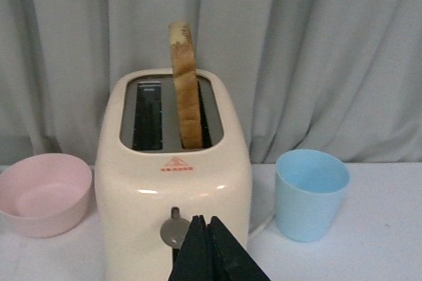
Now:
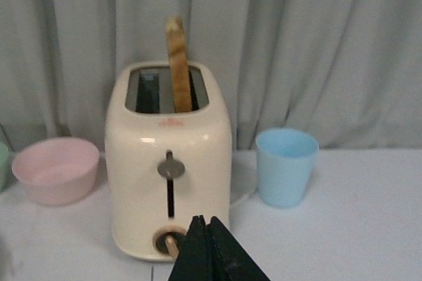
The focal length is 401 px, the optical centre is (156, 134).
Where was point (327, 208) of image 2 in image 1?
[355, 242]
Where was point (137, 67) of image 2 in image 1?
[135, 76]
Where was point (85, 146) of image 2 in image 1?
[75, 163]
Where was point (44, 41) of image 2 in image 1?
[24, 46]
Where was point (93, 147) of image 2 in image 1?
[84, 165]
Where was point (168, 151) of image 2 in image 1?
[174, 207]
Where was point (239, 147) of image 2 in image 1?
[251, 161]
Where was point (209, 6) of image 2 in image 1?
[224, 5]
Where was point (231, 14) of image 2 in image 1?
[249, 15]
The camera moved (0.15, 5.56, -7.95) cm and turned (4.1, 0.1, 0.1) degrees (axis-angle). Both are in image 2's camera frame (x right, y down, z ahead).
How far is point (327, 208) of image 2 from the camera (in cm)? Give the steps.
Same point in image 1: (355, 242)
Lens distortion: small
With the camera's turn undone = (355, 242) rotated by (-4.1, -0.1, -0.1) degrees = (359, 273)
Parallax in y = 273 − 208 = 65 px
Pixels from centre = 273 − 134 = 139 px
Depth = (focal length × move down − pixels from centre × move ahead) ÷ parallax = (401 × 5.56 − 139 × (-7.95)) ÷ 65 = (2229.56 − (-1105.05)) ÷ 65 = 3334.61 ÷ 65 = 51.3 cm
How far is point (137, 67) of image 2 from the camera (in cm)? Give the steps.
Same point in image 1: (135, 76)
Lens distortion: small
With the camera's turn undone = (135, 76) rotated by (-4.1, -0.1, -0.1) degrees = (134, 105)
Parallax in y = 105 − 67 = 38 px
Pixels from centre = 105 − 134 = -29 px
Depth = (focal length × move down − pixels from centre × move ahead) ÷ parallax = (401 × 5.56 − (-29) × (-7.95)) ÷ 38 = (2229.56 − 230.55) ÷ 38 = 1999.01 ÷ 38 = 52.6 cm
